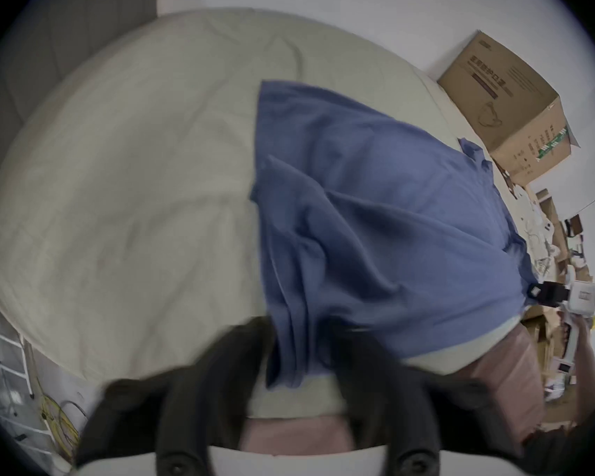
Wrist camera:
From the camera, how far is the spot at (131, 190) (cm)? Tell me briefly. The distance from the camera to the spot at (131, 190) is 12.2 cm.
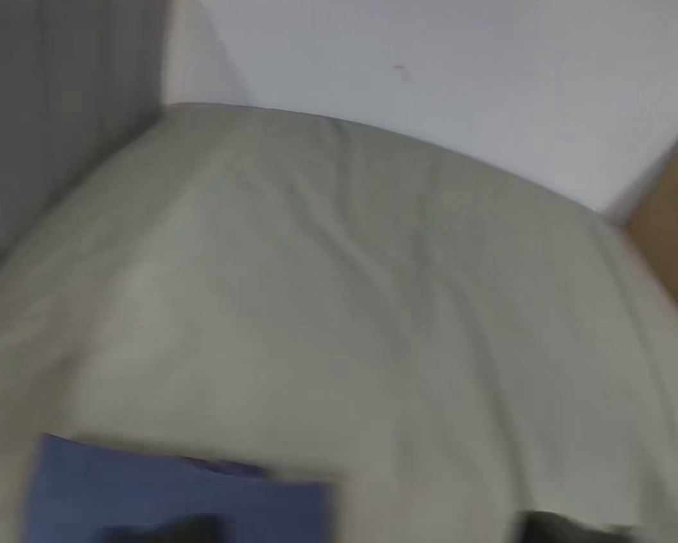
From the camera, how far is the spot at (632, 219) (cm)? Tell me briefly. The distance from the camera to the spot at (632, 219) is 101.3 cm.
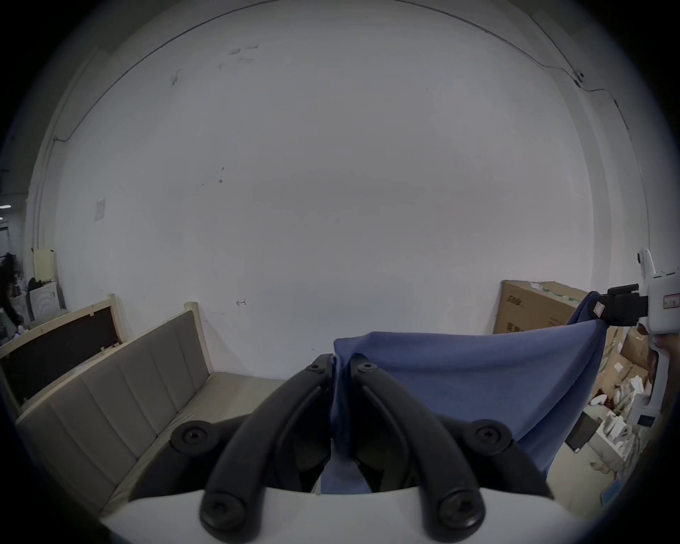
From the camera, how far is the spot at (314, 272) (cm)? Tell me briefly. The distance from the camera to the spot at (314, 272) is 78.5 cm.
